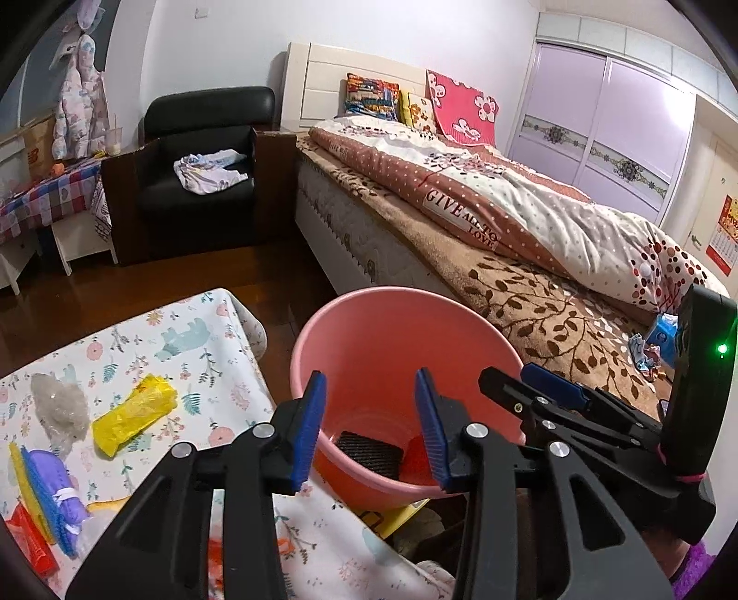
How much further away from here is the black armchair @ column 203, row 161 than the brown leaf blanket @ column 531, row 300? Use millimeters.
643 mm
Distance between point column 574, row 303 and the black armchair @ column 203, row 161 please
Use millimeters.
1460 mm
Depth check: which is nearer the camera, point column 229, row 408 or the pink bucket @ column 369, row 304?
Point column 229, row 408
Along the viewing direction, how far away is point column 574, row 303? Use millimeters.
401 mm
